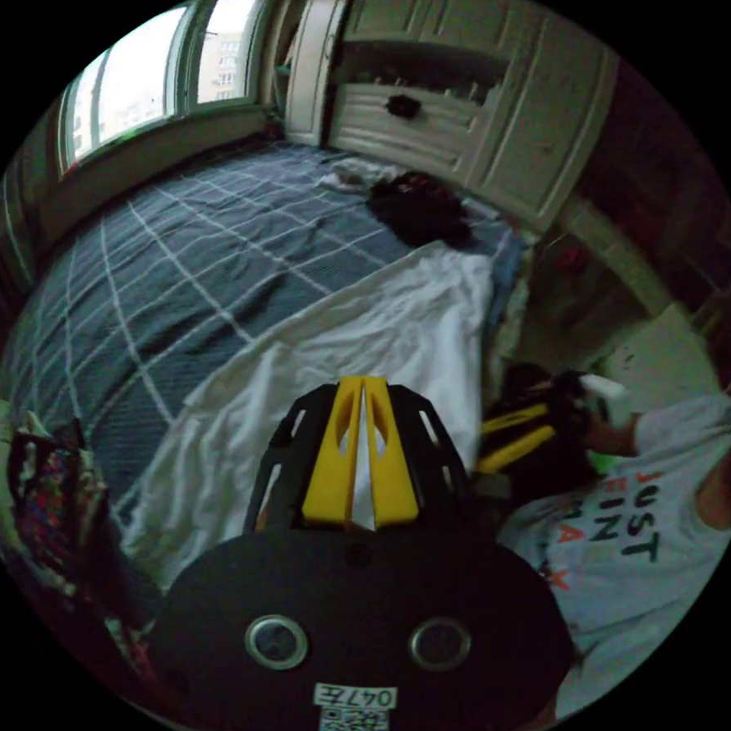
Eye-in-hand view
What's the z-distance of the point at x=548, y=336 from the camera?
(1) 833 millimeters (2) 1531 millimeters
Answer:
2
Is the point at x=551, y=319 in excess of 850 millimeters from the lens?
(1) Yes (2) No
Answer:
1
What distance is the point at x=397, y=222 from the camera at?
(1) 2547 millimeters (2) 429 millimeters (3) 1407 millimeters (4) 777 millimeters
Answer:
4
Taking 1000 millimeters as the threshold, is the point at x=334, y=325 beyond it from the camera?
(1) No (2) Yes
Answer:
1
What depth would a depth sensor at the camera report for the point at x=333, y=480?
(1) 68 millimeters (2) 125 millimeters
Answer:
1
What is the depth value of the point at x=475, y=272?
(1) 338 millimeters (2) 3267 millimeters (3) 1534 millimeters (4) 720 millimeters
Answer:
4
I'm wondering how far the point at x=548, y=337 is from the point at x=548, y=336.
(1) 7 millimeters (2) 24 millimeters (3) 12 millimeters
Answer:
2
How far is the point at x=334, y=325 away from the point at x=397, y=222?
(1) 315 millimeters (2) 1060 millimeters (3) 578 millimeters
Answer:
3
